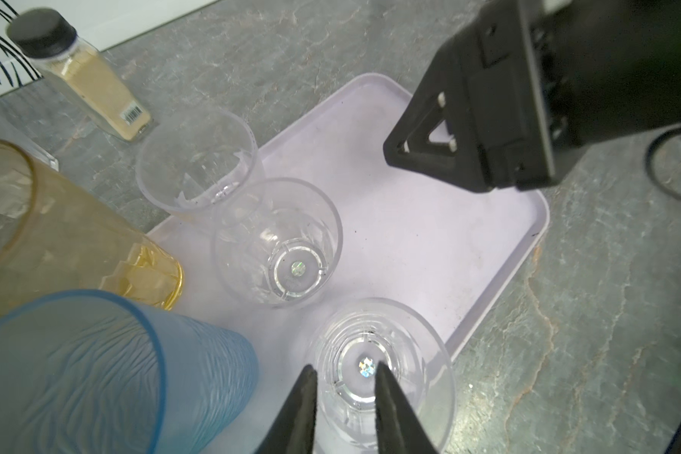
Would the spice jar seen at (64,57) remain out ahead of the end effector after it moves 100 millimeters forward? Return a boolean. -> True
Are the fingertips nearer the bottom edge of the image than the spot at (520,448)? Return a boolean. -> False
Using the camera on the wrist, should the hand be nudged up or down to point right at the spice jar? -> up
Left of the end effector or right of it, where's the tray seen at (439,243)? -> right
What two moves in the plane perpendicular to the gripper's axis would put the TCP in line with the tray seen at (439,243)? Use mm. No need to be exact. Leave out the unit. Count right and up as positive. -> 95, -40
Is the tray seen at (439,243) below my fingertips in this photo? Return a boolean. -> False
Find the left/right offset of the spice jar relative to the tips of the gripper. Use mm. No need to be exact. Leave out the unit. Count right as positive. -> -241
